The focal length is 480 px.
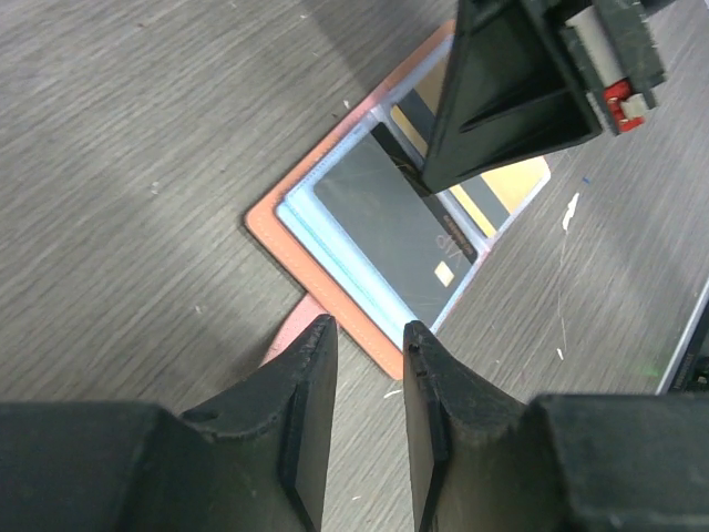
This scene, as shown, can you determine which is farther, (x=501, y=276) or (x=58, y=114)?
(x=501, y=276)

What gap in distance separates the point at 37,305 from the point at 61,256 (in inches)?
0.69

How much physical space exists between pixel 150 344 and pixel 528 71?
17.3 cm

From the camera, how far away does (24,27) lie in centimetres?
16.2

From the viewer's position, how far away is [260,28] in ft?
0.664

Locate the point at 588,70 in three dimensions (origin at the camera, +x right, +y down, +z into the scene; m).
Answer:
(0.078, -0.065, 0.155)

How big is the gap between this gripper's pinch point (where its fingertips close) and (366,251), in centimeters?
7.3

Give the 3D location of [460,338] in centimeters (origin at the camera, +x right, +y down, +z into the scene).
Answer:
(5.6, 3.8, 24.9)

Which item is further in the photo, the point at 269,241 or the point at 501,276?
the point at 501,276

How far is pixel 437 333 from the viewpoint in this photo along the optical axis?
24.1 centimetres

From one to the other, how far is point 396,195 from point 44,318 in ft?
0.485

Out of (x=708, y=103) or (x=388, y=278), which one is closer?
(x=388, y=278)

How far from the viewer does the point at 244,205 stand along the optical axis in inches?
7.71

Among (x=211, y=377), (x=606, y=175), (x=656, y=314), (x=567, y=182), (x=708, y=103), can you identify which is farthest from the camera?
(x=708, y=103)

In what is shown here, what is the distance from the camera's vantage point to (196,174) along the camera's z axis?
0.614 ft

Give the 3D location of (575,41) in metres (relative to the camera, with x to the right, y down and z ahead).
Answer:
(0.071, -0.072, 0.149)

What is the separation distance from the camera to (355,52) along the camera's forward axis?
225 mm

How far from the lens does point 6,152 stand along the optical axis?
15.8 cm

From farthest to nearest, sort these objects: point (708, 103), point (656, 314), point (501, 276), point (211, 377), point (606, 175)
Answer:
point (708, 103), point (656, 314), point (606, 175), point (501, 276), point (211, 377)

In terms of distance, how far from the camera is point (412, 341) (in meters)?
0.117

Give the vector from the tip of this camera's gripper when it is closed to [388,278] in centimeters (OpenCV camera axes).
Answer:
(1.2, -1.3, 7.5)

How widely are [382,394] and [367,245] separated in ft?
0.230

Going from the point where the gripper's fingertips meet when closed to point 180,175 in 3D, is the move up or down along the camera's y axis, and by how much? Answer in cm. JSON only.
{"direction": "up", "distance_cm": 5.3}

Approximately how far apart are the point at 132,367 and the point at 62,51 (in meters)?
0.112

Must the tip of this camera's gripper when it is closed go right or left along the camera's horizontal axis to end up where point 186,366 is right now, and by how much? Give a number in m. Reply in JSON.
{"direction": "left", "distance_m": 0.067}

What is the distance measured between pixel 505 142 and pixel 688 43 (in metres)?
0.311

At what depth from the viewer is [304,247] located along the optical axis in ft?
0.671
